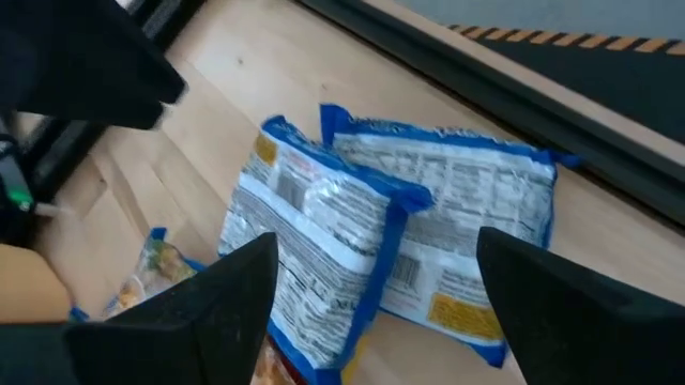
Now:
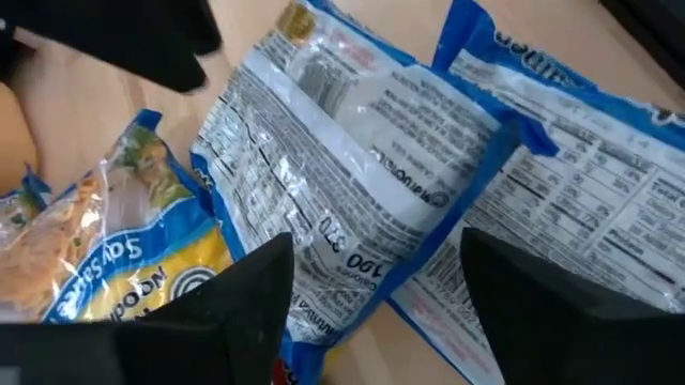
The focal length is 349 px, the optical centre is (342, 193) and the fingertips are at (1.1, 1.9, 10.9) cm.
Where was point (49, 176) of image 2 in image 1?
[83, 308]
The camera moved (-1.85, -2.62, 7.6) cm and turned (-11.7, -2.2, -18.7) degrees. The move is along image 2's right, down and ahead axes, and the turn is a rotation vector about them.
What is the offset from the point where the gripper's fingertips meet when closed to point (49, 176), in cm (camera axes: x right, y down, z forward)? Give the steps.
Same point in image 1: (83, 308)
Lens distortion: small
Without the rotation = (83, 308) rotated by (11.7, 2.2, 18.7) degrees = (97, 151)
Parallax in x = 97 − 49 = 48 px
Pixels from centre = 97 − 342 = -245 px
Depth = (focal length × move right − pixels from centre × move ahead) / parallax = (349 × (-1.85) − (-245) × 7.6) / 48 = (-645.65 − (-1862)) / 48 = 1216.35 / 48 = 25.3 cm
Right of the camera ≈ -21.6 cm
Down from the camera ≈ -1.2 cm
From the fingertips = (right, down, depth) − fingertips = (-21.6, -1.2, 25.3) − (1.1, 1.9, 10.9) = (-22.7, -3.1, 14.4) cm
Between the fingers? no
